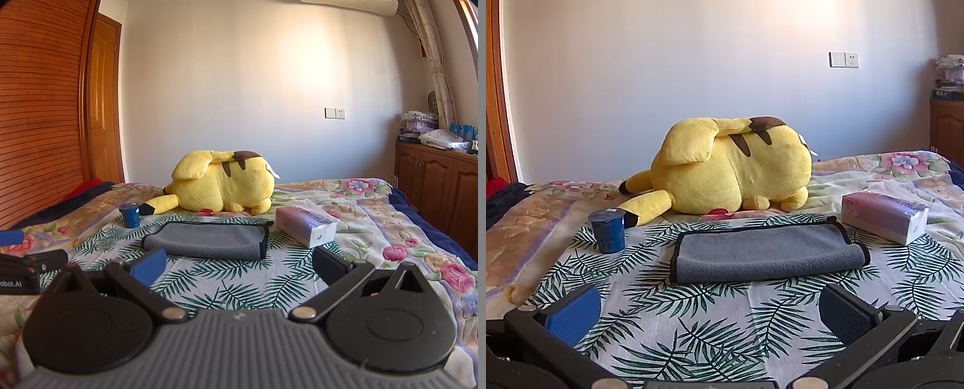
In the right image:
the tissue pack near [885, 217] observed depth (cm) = 55.7
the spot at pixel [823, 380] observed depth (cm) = 6.0
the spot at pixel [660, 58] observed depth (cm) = 166.5
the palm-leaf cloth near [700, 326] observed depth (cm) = 37.5
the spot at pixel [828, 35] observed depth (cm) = 165.1
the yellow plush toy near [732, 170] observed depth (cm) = 77.9
